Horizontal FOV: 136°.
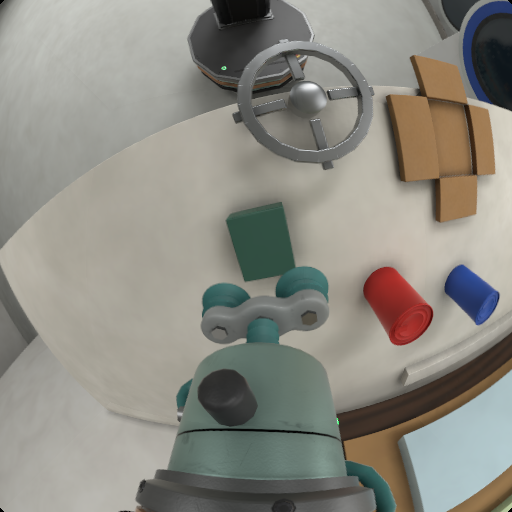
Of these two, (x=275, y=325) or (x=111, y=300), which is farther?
(x=111, y=300)

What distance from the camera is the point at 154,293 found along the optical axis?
393mm

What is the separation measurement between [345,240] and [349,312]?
153 millimetres

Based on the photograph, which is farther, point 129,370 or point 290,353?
point 129,370

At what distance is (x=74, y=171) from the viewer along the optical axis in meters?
1.083

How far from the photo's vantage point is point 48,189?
1.132 meters

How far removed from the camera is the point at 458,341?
43.4 cm

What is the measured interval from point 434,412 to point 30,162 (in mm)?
2872

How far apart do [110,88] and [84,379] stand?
1.639m

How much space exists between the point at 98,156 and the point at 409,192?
1592mm

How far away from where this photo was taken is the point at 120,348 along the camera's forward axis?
0.485m

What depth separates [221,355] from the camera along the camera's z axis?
6.2 cm

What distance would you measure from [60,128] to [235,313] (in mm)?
1941

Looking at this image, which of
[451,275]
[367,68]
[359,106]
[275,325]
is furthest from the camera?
[367,68]

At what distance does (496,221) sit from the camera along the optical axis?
0.920 ft

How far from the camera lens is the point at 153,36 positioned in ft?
2.359

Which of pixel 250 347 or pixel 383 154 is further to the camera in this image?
pixel 383 154

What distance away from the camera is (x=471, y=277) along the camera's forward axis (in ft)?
0.939

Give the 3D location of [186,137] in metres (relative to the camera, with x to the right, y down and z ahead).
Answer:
(-0.103, -0.176, 0.277)

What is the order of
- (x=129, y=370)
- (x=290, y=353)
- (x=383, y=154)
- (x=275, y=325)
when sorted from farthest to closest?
1. (x=129, y=370)
2. (x=383, y=154)
3. (x=275, y=325)
4. (x=290, y=353)

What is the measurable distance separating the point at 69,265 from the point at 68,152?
135.7cm

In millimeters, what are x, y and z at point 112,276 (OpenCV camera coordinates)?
(-302, 43, 385)

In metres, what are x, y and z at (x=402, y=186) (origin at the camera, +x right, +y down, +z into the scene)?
(0.240, -0.114, 0.285)
